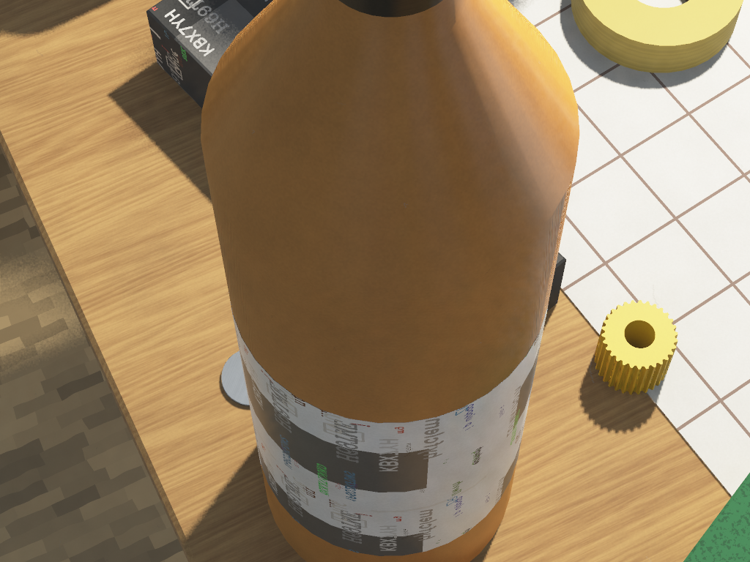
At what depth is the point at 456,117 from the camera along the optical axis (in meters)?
0.351

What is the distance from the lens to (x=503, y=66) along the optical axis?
35.7 cm

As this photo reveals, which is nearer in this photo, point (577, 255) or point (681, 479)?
point (681, 479)

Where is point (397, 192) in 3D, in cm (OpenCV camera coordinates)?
(0.5, -1.9, 35.8)

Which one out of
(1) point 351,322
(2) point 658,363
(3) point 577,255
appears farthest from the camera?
(3) point 577,255

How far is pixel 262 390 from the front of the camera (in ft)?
1.531

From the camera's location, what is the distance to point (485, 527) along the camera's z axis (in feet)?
1.849

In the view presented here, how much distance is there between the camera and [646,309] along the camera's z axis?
601 mm

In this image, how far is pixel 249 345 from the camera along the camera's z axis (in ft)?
1.468

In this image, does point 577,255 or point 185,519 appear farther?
point 577,255

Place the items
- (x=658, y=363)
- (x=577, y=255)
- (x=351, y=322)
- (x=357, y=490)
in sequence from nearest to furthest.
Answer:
(x=351, y=322) → (x=357, y=490) → (x=658, y=363) → (x=577, y=255)

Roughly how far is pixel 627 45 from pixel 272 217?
32.5cm

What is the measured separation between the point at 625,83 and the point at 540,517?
0.185 metres

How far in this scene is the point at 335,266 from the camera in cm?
37.1

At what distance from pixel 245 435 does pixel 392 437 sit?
0.164 metres

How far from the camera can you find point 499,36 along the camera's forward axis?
35.6cm

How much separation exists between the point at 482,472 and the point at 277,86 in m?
0.183

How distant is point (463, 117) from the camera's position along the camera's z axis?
1.155ft

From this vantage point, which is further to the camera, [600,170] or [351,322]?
[600,170]

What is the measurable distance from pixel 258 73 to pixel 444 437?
135mm

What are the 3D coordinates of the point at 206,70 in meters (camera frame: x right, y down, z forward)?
(-0.063, -0.079, 0.633)

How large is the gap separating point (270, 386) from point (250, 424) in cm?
15.6

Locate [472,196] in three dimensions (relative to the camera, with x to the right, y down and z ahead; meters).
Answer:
(0.021, -0.018, 0.363)
